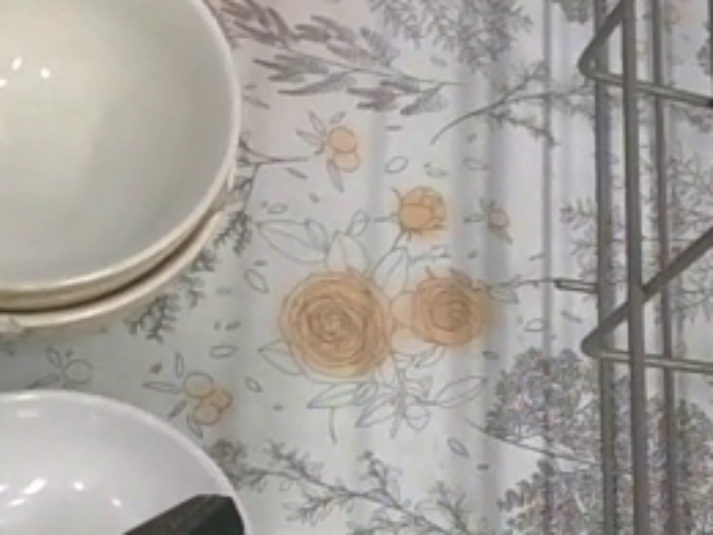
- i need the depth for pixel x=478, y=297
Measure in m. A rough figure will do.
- ~0.44m.
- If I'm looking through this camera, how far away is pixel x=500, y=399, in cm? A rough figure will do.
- ~42cm.
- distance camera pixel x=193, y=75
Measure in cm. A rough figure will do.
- ~36cm.
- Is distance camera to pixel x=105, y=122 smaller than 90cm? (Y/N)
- Y.
